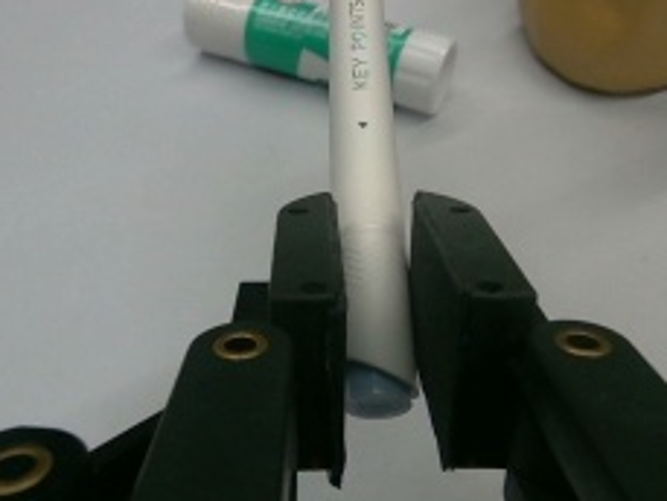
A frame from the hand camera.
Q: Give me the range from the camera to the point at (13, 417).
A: The depth is 158 millimeters.
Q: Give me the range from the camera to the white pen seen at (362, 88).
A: The depth is 118 millimeters.
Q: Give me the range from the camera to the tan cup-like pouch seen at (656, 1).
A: The depth is 195 millimeters.
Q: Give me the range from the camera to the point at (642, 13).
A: The depth is 198 millimeters.
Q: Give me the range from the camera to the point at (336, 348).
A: The depth is 80 millimeters.
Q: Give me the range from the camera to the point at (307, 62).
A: The depth is 221 millimeters.
